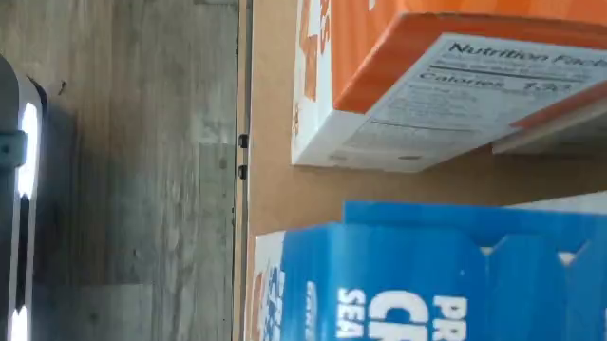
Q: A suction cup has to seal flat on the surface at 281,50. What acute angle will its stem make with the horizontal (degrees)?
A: 90
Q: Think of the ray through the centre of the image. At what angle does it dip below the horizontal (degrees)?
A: 80
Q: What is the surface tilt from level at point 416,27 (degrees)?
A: 88
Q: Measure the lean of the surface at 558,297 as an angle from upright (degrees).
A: 85
